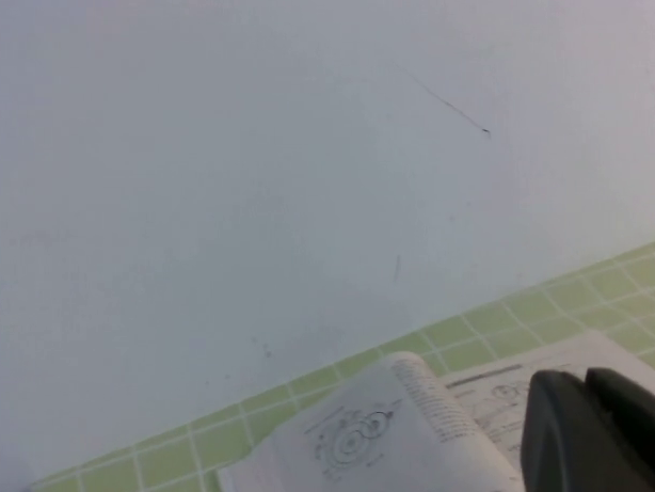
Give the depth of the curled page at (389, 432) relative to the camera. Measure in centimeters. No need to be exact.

50 cm

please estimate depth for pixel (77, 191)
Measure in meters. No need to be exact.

0.47 m

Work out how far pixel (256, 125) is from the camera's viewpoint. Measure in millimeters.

509 mm

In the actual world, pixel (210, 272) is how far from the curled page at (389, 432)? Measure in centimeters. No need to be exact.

20 cm

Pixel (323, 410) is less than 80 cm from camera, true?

yes

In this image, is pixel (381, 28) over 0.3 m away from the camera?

yes

